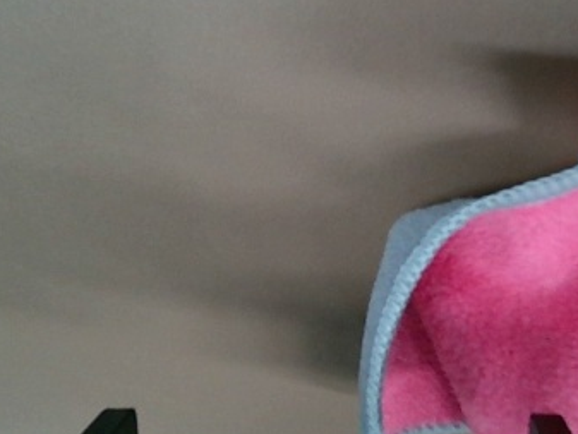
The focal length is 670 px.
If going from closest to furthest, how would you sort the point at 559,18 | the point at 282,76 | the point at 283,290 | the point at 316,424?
the point at 559,18 → the point at 282,76 → the point at 283,290 → the point at 316,424

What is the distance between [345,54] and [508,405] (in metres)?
0.102

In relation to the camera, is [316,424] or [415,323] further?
[316,424]

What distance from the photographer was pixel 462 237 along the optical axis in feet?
0.530

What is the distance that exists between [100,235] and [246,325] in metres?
0.051

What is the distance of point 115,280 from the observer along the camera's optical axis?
21.1cm

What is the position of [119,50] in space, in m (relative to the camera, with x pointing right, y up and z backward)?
(-0.043, 0.043, -0.177)

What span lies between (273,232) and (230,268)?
0.061 feet

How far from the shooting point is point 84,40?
0.177m

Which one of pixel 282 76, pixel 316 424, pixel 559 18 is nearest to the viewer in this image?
pixel 559 18

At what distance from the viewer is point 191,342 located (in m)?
0.217

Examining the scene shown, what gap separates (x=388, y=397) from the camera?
0.618 feet

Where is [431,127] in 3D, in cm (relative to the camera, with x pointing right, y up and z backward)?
(3.7, 2.3, -16.8)

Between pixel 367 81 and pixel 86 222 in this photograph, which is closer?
pixel 367 81

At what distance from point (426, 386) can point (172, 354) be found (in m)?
0.083

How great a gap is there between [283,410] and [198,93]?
108 millimetres

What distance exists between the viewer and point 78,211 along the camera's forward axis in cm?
20.2

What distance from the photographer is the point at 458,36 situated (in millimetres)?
156

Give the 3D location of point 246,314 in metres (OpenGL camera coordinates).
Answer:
(-0.012, -0.030, -0.207)

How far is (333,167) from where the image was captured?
0.586 ft

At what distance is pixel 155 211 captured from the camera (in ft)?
0.646

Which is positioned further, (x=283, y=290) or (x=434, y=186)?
(x=283, y=290)

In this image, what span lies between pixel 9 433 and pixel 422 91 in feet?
0.626
